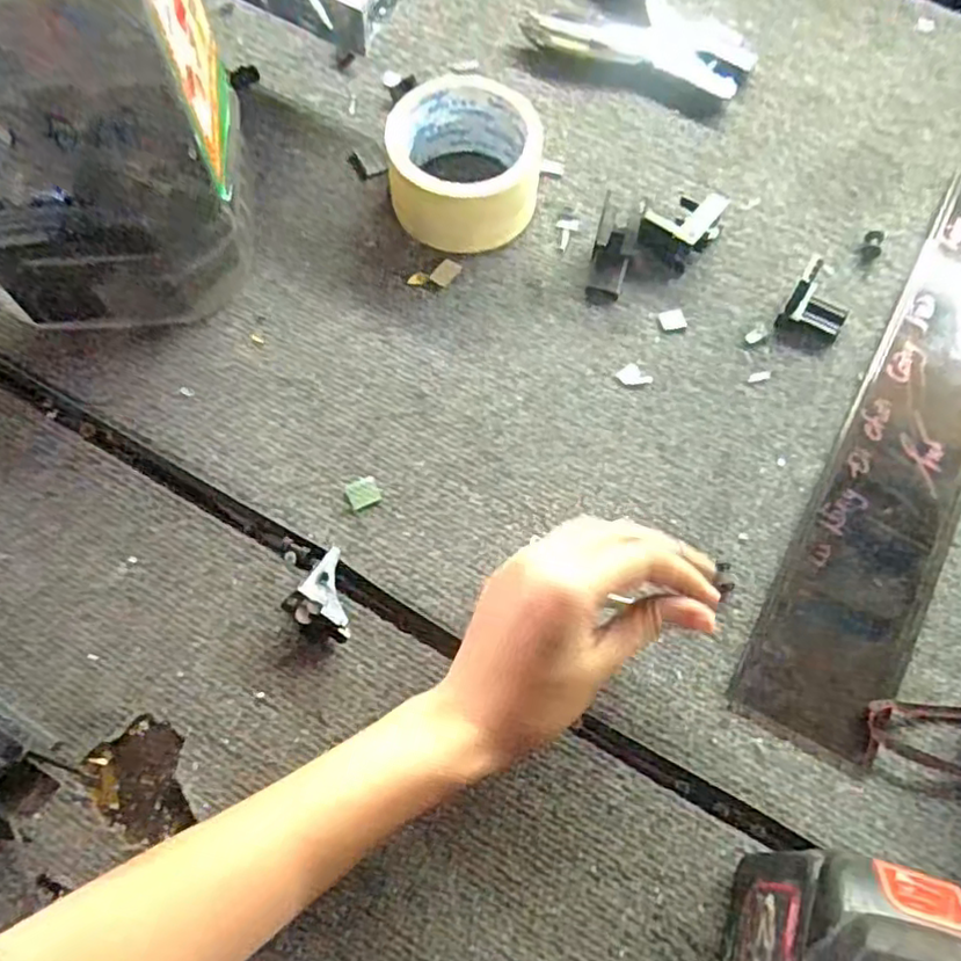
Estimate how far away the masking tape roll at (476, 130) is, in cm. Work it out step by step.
Edge pixels: (464, 74), (464, 255)
Real size ~ 11.2 cm
Apparent size = 255 - 74 = 181 px
Focal length ~ 740 px
Depth = focal length * real size / apparent size = 740 * 11.2 / 181 = 45.8 cm
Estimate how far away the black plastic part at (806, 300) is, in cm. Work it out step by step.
Edge pixels: (822, 258), (781, 330)
Real size ~ 4.9 cm
Apparent size = sqrt((822 - 781)**2 + (330 - 258)**2) = 83 px
Depth = focal length * real size / apparent size = 740 * 4.9 / 83 = 43.7 cm
